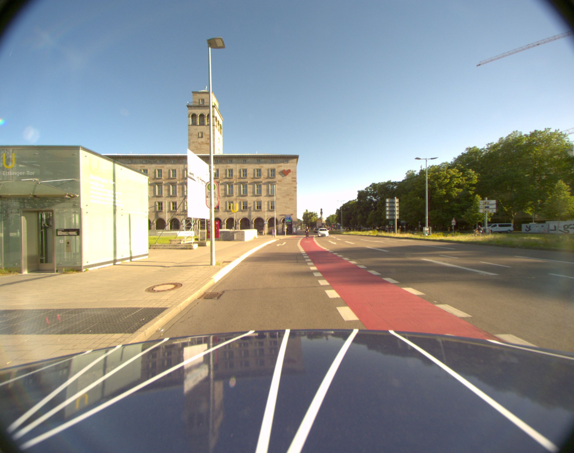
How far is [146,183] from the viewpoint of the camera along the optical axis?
1017 centimetres

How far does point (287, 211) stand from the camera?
5162 cm

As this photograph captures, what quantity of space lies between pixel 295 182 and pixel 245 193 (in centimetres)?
1314

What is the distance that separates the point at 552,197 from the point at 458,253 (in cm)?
2538

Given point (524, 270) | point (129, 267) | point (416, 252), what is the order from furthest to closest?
point (416, 252) → point (129, 267) → point (524, 270)

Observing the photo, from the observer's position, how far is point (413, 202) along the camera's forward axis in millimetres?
55569

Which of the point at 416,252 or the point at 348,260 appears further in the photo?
the point at 416,252

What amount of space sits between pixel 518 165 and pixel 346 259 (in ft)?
222

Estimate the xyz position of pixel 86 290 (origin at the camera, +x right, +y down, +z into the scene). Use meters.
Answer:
(-5.28, 1.60, 5.28)

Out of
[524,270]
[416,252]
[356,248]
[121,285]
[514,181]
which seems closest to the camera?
[121,285]

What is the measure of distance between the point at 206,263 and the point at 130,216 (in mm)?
3994

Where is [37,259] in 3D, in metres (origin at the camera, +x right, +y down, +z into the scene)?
(-8.84, 1.08, 7.10)

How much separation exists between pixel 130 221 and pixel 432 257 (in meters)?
13.9

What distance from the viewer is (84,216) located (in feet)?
22.4

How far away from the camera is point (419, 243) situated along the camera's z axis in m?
16.0

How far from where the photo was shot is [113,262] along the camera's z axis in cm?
803

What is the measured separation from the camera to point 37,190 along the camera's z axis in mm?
5848

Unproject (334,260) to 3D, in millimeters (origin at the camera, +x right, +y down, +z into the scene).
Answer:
(2124, 1467, 9311)

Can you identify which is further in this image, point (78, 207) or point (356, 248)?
point (356, 248)

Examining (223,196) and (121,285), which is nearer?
(121,285)

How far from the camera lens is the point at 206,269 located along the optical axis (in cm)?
761

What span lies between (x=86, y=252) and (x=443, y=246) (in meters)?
18.3

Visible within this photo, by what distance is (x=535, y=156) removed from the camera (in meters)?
49.9
